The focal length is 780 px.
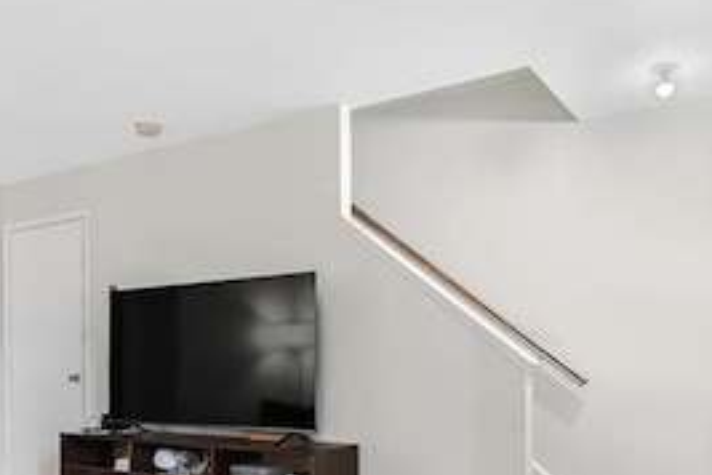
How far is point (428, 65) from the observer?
3.81 meters

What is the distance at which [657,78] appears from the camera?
404 centimetres

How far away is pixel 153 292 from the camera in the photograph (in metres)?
4.50

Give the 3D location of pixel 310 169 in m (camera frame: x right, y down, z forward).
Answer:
(-0.26, -0.35, 4.32)

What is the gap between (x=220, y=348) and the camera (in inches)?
166

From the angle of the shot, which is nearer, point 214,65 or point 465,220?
point 214,65

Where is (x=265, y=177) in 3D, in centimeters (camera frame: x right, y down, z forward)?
(-53, -32, 448)

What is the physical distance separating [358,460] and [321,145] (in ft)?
5.54

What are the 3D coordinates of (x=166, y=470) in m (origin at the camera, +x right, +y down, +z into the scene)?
(-1.05, 1.29, 4.07)

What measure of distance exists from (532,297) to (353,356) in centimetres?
125

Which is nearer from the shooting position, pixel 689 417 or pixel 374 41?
pixel 374 41

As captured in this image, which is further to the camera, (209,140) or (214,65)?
(209,140)

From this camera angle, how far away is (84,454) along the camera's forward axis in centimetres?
439

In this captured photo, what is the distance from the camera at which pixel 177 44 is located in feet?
11.3

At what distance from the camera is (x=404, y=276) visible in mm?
3972

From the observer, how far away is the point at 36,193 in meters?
5.57

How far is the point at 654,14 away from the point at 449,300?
1.45 metres

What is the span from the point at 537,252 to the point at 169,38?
2.44m

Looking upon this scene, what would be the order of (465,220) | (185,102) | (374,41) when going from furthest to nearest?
1. (465,220)
2. (185,102)
3. (374,41)

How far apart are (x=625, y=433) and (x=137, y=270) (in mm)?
3069

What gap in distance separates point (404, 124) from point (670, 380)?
222cm

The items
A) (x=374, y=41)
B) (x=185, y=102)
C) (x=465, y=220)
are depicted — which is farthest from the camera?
(x=465, y=220)

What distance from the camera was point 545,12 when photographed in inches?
131
